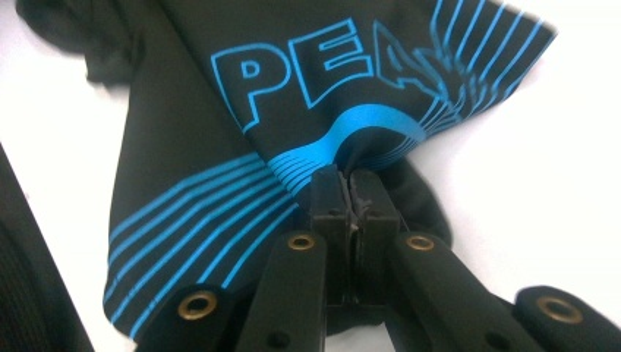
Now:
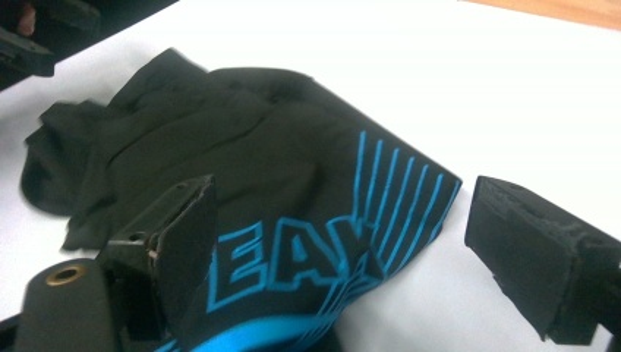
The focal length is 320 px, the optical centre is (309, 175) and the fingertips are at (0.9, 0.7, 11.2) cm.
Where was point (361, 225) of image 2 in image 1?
[449, 61]
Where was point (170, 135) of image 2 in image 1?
out of view
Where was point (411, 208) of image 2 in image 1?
[490, 61]
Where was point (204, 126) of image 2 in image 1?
out of view
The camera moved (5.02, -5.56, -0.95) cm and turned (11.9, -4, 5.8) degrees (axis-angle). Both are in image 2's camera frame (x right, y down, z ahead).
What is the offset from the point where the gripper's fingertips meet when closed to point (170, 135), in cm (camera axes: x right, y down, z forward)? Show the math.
Match in image 1: out of view, so can't triangulate
Depth ≈ 25.4 cm
Right of the camera = (x − centre x) × depth / focal length = (170 − 309) × 25.4 / 320 = -11.0 cm
Down from the camera = (y − centre y) × depth / focal length = (135 − 175) × 25.4 / 320 = -3.2 cm
Offset = (right, down, depth) − fingertips = (-11.0, -3.2, 25.4) − (0.9, 0.7, 11.2) = (-11.9, -3.9, 14.2) cm
If I closed now, would that point be between the fingertips? no
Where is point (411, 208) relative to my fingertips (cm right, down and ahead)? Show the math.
Match in image 1: (490, 61)
Lens distortion: small
Corrected for the turn = (490, 61) rotated by (-11.9, 4, -5.8) degrees = (500, 110)
Parallax in y = 110 − 208 = -98 px
Pixels from centre = 110 − 175 = -65 px
Depth = (focal length × move down − pixels from centre × move ahead) / parallax = (320 × (-5.56) − (-65) × (-0.95)) / (-98) = (-1779.2 − 61.75) / (-98) = -1840.95 / (-98) = 18.8 cm
Right of the camera = (x − centre x) × depth / focal length = (411 − 309) × 18.8 / 320 = 6.0 cm
Down from the camera = (y − centre y) × depth / focal length = (208 − 175) × 18.8 / 320 = 1.9 cm
Offset = (right, down, depth) − fingertips = (6.0, 1.9, 18.8) − (0.9, 0.7, 11.2) = (5.1, 1.2, 7.6) cm
If I closed now, would that point be between the fingertips? no
